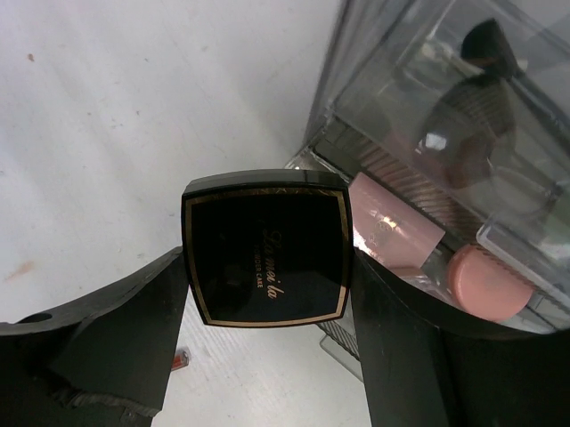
Q: Which is nearest the camera out of the surface at column 406, row 391 and the surface at column 448, row 271?
A: surface at column 406, row 391
Q: Of the surface at column 404, row 205 and the surface at column 338, row 352, which has the smaller depth?
A: surface at column 404, row 205
Q: Using depth, how far is the surface at column 414, row 208 from the surface at column 406, row 391? Measure in centimetres. Roughly is fine. Digits only.
A: 18
Q: checking depth order, the surface at column 37, row 172 or the surface at column 414, row 208 nearer the camera?
A: surface at column 414, row 208
Q: What distance separates the surface at column 85, row 179 from the camera? Measure in centimetres. Roughly is fine. Digits only.
A: 31
